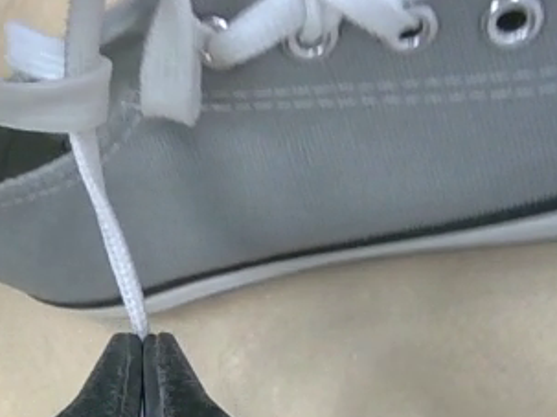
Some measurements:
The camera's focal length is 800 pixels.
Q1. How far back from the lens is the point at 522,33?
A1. 13.9 cm

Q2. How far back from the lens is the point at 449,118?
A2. 14.6 cm

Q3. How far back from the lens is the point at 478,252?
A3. 18.6 cm

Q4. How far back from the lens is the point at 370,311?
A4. 19.5 cm

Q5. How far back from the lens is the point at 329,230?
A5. 16.6 cm

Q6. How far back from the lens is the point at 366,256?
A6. 19.7 cm

